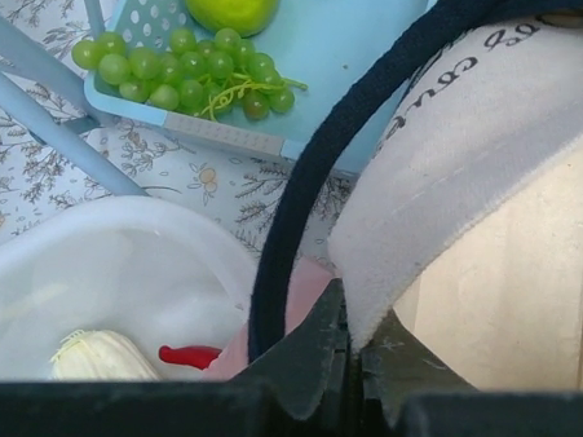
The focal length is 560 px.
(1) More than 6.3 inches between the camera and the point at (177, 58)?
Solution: yes
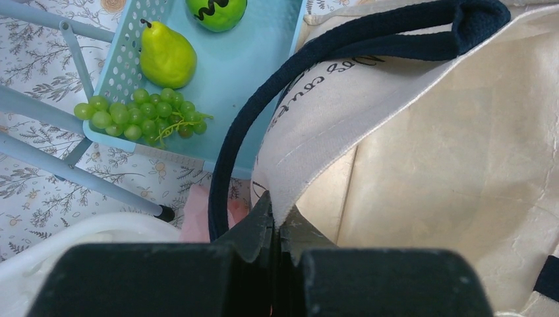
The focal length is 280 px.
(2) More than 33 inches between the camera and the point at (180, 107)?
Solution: no
